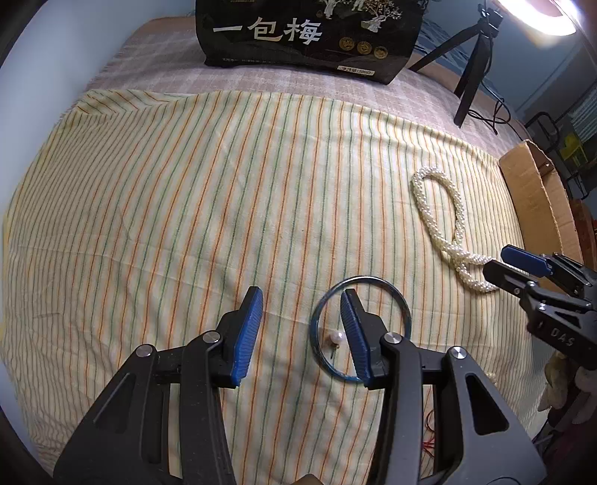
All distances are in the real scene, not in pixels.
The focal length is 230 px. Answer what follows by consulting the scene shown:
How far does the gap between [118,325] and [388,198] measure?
0.706 feet

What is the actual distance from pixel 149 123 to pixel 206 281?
0.482ft

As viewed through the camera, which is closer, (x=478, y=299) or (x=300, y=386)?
(x=300, y=386)

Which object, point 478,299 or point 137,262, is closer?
point 137,262

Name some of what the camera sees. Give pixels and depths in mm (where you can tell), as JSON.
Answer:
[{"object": "small pearl earring", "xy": [337, 338], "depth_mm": 131}, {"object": "striped cloth", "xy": [223, 205], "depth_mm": 144}, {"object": "blue bangle", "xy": [377, 283]}, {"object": "black snack bag", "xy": [309, 33]}]

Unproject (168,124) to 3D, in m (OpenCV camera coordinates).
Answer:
(-0.109, -0.093, 0.154)

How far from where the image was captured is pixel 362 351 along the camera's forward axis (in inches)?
2.79

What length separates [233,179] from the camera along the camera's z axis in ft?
0.494

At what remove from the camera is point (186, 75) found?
18.3 cm

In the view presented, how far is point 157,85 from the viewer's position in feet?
0.567

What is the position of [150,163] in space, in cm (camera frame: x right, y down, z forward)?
(-11.2, -5.5, 14.2)

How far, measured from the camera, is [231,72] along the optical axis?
19.2cm

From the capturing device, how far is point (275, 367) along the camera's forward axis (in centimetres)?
11.9

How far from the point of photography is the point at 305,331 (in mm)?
129

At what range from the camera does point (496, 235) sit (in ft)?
0.598

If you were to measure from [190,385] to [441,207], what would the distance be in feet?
0.706

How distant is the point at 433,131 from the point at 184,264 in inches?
10.47
